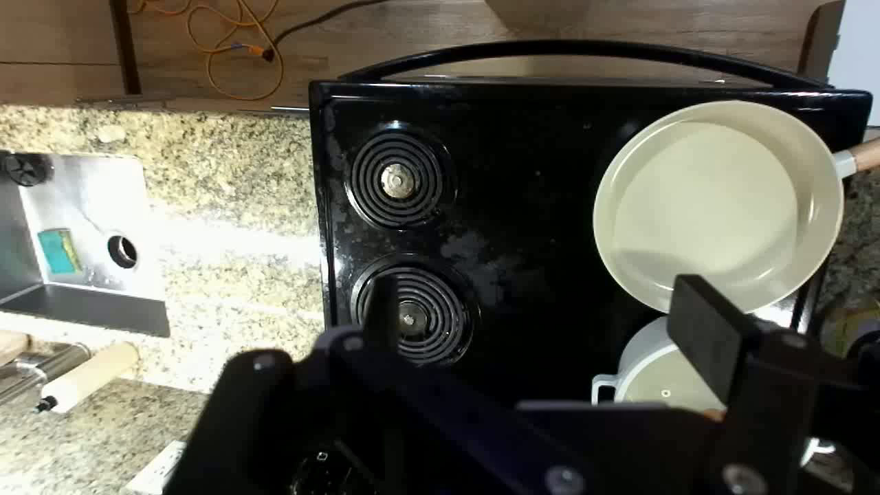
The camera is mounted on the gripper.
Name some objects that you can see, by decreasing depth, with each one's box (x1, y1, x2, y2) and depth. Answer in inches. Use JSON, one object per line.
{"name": "stainless steel sink", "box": [0, 152, 169, 336], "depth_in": 49.9}
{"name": "paper towel roll", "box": [37, 342, 138, 413], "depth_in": 38.0}
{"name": "black electric stove", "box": [310, 81, 871, 402], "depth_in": 31.1}
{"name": "white cooking pot", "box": [591, 317, 834, 465], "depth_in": 28.2}
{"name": "cream frying pan", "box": [593, 101, 880, 312], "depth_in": 27.5}

